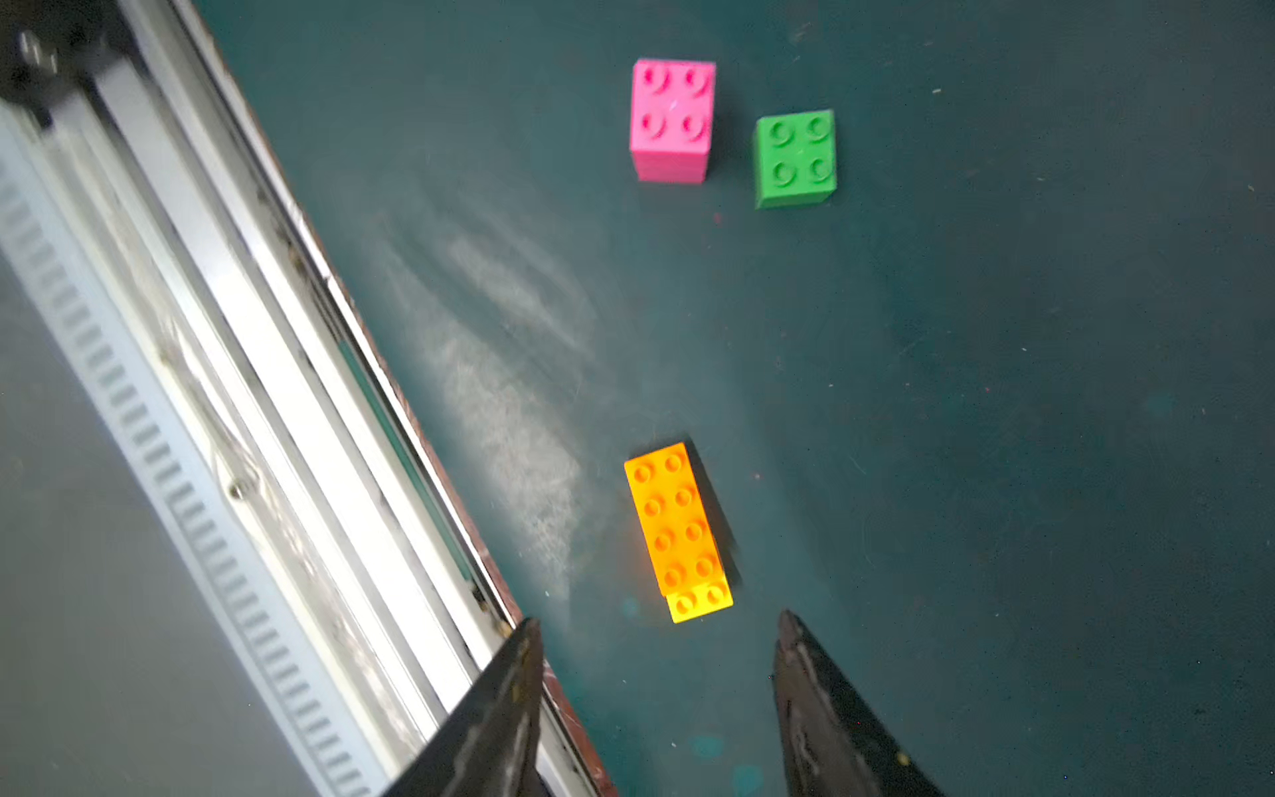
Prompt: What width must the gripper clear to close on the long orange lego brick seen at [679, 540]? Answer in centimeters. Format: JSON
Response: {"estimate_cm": 3.2}

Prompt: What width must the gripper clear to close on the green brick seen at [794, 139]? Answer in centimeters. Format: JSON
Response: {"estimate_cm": 3.6}

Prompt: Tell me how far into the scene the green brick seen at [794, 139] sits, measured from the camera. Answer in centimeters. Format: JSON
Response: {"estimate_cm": 19.9}

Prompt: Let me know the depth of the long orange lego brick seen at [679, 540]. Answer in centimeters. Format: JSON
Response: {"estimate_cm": 22.0}

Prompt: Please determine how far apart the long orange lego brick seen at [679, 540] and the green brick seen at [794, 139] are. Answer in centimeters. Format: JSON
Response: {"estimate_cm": 18.1}

